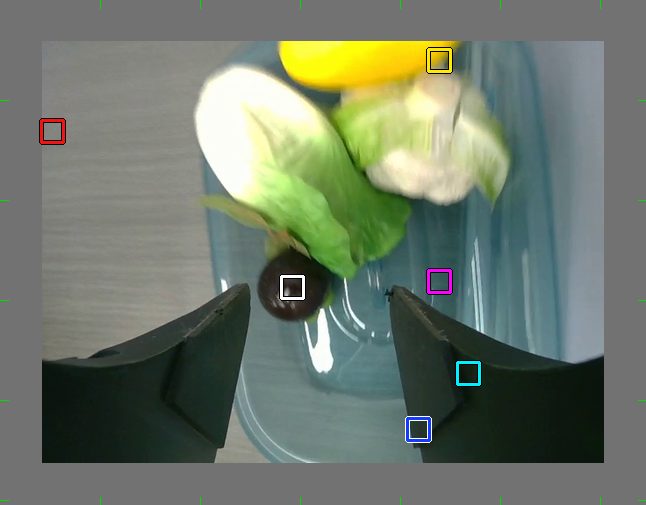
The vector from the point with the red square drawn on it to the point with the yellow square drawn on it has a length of 44.8 centimetres.
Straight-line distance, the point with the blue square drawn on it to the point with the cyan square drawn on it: 4.7 centimetres.
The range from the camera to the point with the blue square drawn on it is 10.6 centimetres.
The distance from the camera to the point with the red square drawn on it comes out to 41.3 centimetres.
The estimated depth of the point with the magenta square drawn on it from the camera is 32.3 centimetres.
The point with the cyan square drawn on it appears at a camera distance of 6.9 centimetres.
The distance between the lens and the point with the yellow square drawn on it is 21.4 centimetres.
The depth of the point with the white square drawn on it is 29.3 centimetres.
